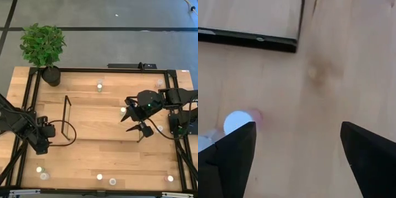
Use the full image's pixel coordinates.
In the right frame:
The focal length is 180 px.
camera distance difference the surface at <320, 189> vs the surface at <234, 28> - 4.9 centimetres.
the surface at <230, 8> observed depth - 16.3 centimetres.
spatial distance the surface at <314, 106> to the surface at <320, 189> - 9.9 centimetres.
viewer distance to the surface at <364, 82> - 21.5 centimetres.
Euclidean the surface at <230, 8>–the surface at <364, 82> - 16.4 centimetres.
distance from camera to the surface at <356, 17> - 21.4 centimetres.
the surface at <277, 148> camera range - 21.0 centimetres.
distance camera to the surface at <314, 106> - 21.2 centimetres.
